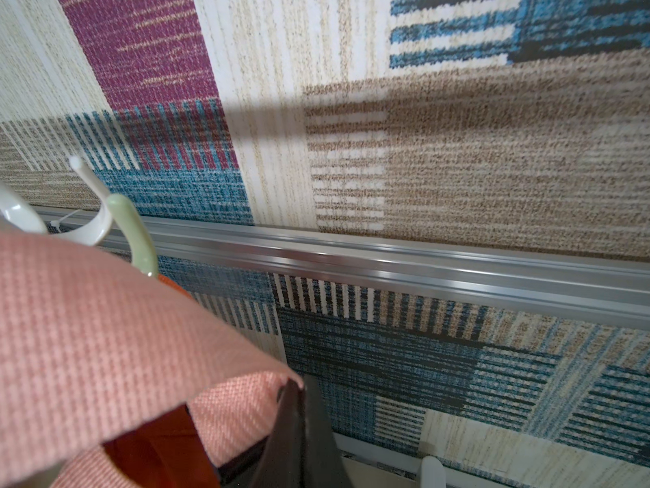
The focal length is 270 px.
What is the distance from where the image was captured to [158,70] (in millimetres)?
230

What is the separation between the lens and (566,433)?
0.362 metres

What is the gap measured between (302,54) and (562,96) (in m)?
0.174

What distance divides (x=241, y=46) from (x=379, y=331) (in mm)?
317

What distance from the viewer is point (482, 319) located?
30.6 centimetres

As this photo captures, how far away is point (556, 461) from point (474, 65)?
0.472 metres

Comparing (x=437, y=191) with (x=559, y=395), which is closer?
(x=437, y=191)

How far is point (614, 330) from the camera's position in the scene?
0.899 feet

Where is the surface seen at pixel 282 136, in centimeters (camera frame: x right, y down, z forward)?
(-3.9, -9.0, 24.1)

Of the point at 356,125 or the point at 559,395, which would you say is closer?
the point at 356,125

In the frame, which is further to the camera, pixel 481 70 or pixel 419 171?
pixel 419 171

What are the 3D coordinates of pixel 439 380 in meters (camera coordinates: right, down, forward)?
(0.147, 0.165, 0.373)

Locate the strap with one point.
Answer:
(41, 338)

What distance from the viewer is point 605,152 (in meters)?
0.200

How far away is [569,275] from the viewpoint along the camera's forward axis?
0.207m

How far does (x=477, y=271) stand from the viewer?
0.218 metres

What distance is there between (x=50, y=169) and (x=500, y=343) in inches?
23.63

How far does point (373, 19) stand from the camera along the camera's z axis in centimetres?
18.2
